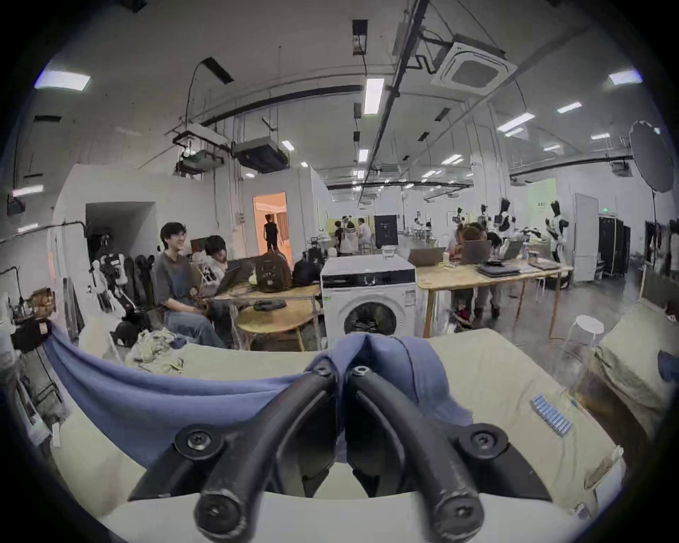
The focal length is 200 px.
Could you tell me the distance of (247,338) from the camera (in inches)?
69.88

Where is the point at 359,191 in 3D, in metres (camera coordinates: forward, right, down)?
(7.656, 0.811, -3.244)

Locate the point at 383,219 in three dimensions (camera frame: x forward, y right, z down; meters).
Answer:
(7.324, 1.672, -1.979)

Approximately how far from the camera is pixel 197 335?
3.849 ft

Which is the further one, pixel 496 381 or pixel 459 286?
pixel 459 286

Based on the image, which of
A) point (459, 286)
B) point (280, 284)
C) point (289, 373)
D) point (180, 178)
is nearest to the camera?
point (289, 373)

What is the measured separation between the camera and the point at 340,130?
640.8 cm

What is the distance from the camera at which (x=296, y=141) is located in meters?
6.561

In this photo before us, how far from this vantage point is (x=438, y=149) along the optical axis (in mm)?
6331

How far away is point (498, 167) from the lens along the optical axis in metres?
4.310

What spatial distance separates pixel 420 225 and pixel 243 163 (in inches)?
259.35

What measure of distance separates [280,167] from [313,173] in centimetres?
105.5

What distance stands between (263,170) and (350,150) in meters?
3.849

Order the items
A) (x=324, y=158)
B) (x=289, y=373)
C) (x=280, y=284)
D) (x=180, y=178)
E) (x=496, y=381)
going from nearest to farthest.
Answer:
(x=496, y=381)
(x=289, y=373)
(x=280, y=284)
(x=180, y=178)
(x=324, y=158)

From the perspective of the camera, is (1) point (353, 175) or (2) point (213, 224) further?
(1) point (353, 175)

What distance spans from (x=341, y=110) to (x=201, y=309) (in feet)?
22.759

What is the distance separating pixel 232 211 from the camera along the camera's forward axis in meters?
5.291

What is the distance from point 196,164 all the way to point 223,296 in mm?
5109

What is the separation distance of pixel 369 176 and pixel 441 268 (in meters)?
7.196

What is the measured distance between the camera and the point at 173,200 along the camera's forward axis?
12.293ft

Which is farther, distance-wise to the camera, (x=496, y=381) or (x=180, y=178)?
(x=180, y=178)

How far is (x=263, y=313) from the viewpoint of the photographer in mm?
1736

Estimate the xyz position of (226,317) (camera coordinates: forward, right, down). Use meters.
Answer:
(1.601, -1.020, 0.418)
